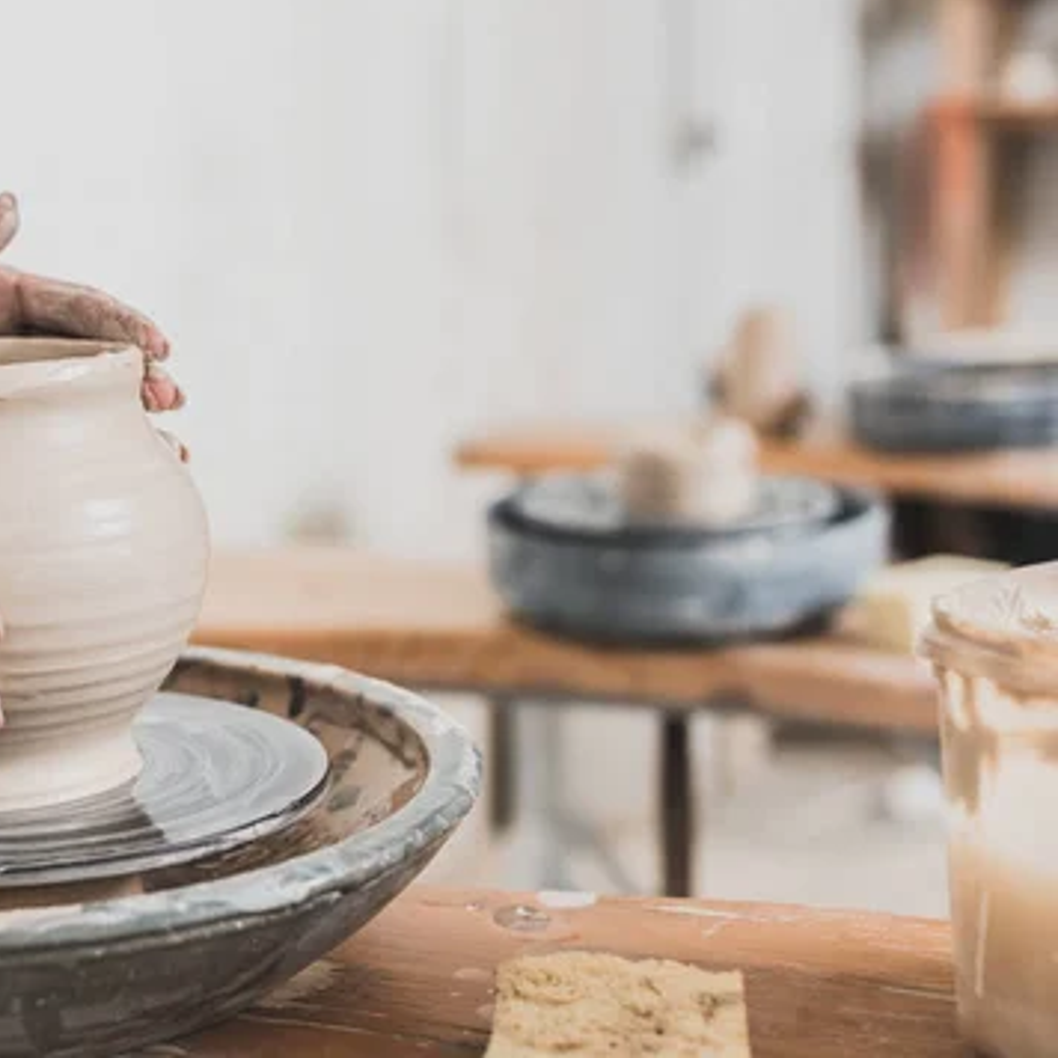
Operator: Need depth of the yellow sponge at (907, 598) from the camera.
Robot: About 2.0 metres.
